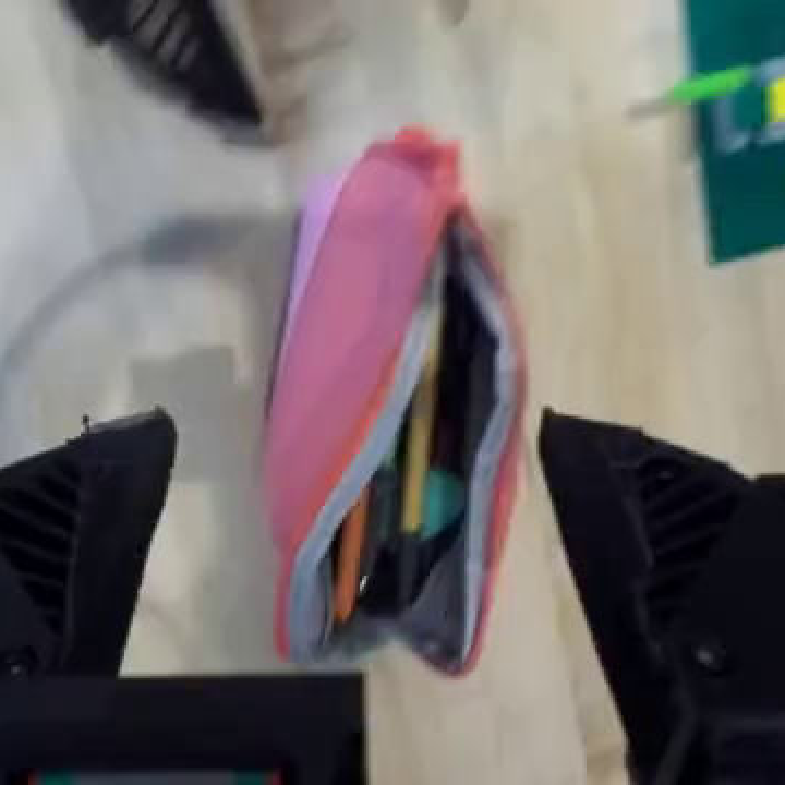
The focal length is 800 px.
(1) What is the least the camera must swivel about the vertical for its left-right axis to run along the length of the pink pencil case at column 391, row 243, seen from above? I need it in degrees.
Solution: 88
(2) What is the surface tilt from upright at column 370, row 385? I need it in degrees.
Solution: 31
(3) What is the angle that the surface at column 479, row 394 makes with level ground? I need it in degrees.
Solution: 86
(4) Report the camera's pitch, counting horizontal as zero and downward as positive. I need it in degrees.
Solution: 74
